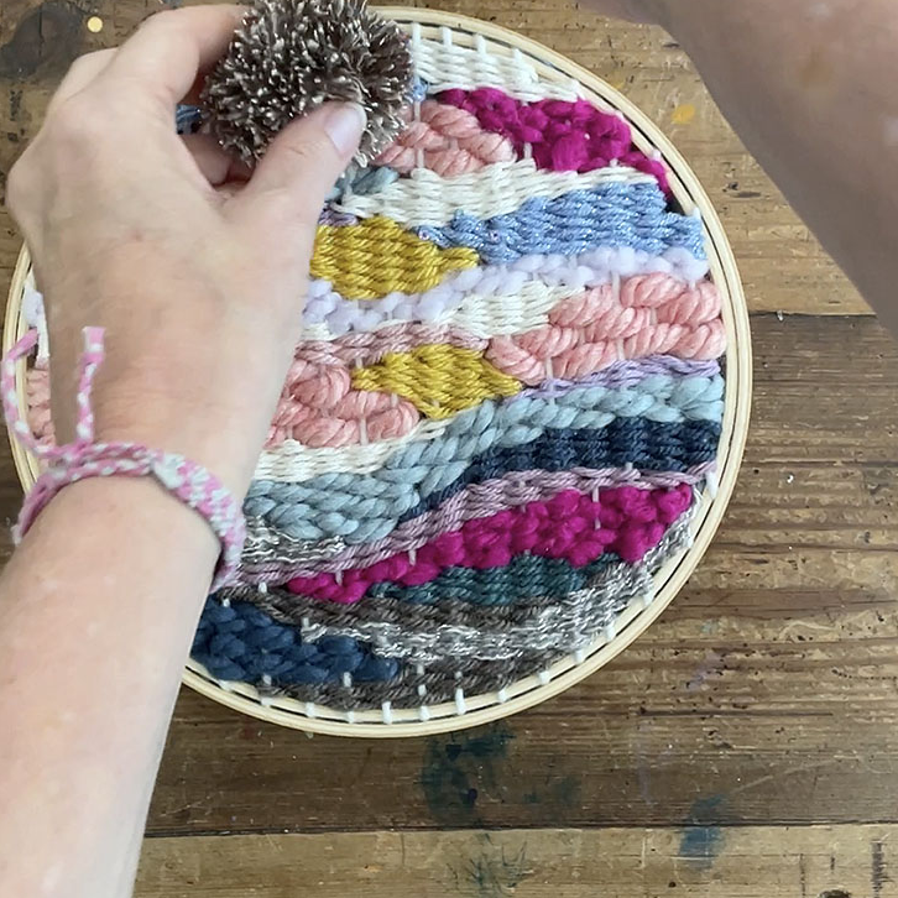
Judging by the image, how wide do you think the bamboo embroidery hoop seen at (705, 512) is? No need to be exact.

About 22 centimeters.

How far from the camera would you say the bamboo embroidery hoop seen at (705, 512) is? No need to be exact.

About 46 centimeters.

